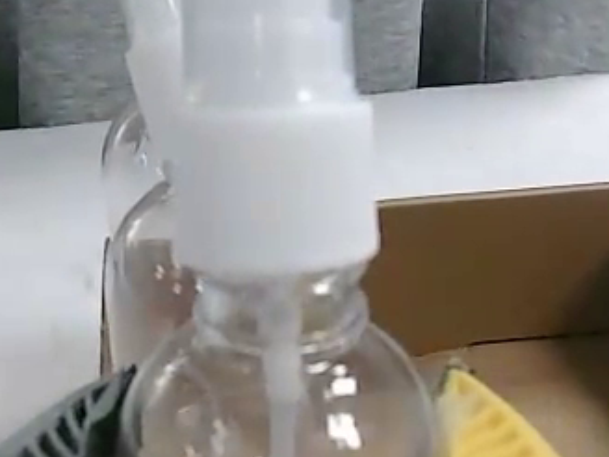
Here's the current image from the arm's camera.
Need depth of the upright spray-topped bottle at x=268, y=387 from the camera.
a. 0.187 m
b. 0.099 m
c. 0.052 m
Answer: b
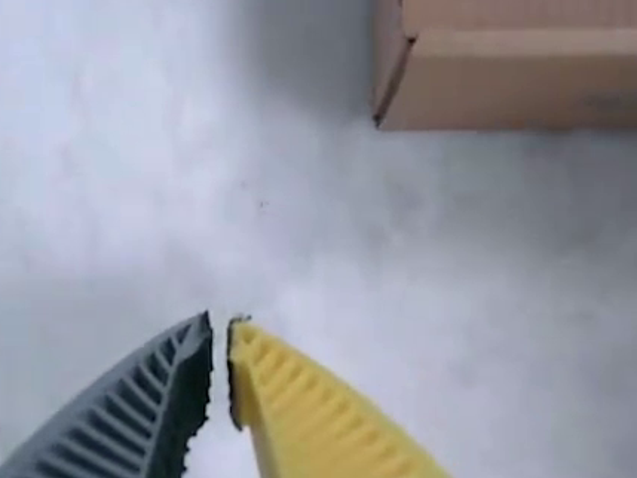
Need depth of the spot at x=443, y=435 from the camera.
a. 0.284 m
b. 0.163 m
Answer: b
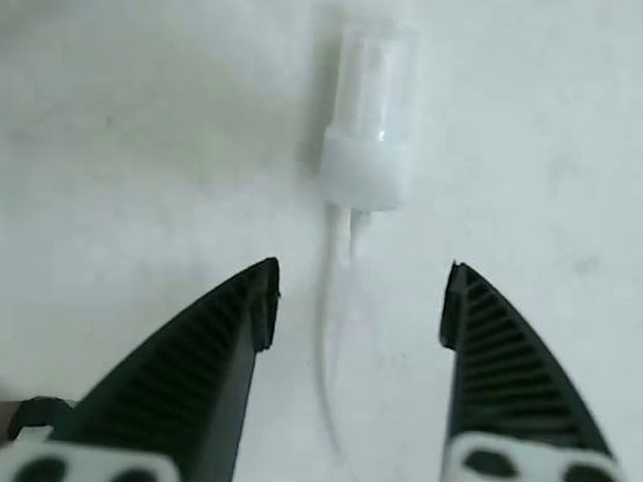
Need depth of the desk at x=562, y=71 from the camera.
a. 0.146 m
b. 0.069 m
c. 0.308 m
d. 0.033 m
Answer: a
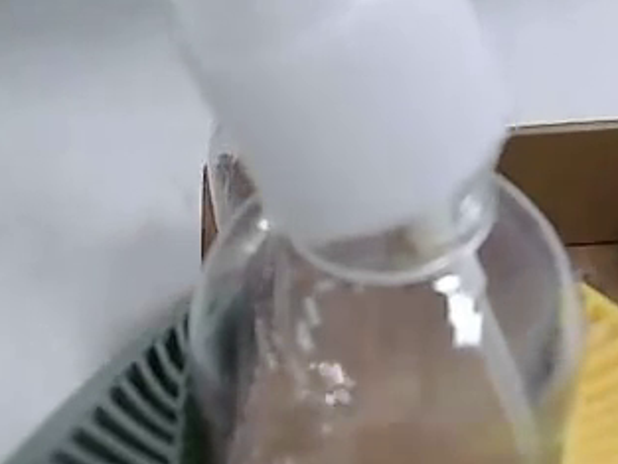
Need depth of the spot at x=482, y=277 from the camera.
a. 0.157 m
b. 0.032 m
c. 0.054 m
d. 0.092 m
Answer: d
